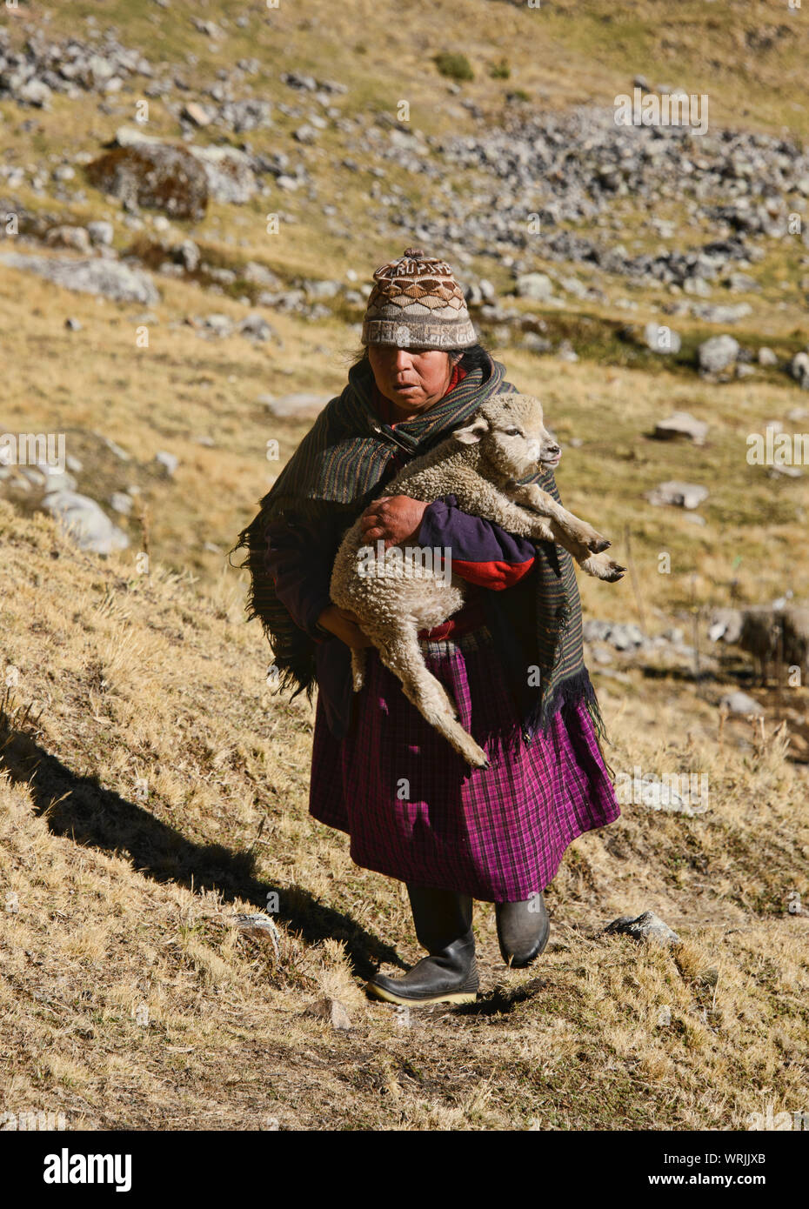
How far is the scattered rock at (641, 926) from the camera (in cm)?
475.0
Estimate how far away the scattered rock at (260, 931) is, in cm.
412.5
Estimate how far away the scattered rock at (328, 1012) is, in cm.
380.7
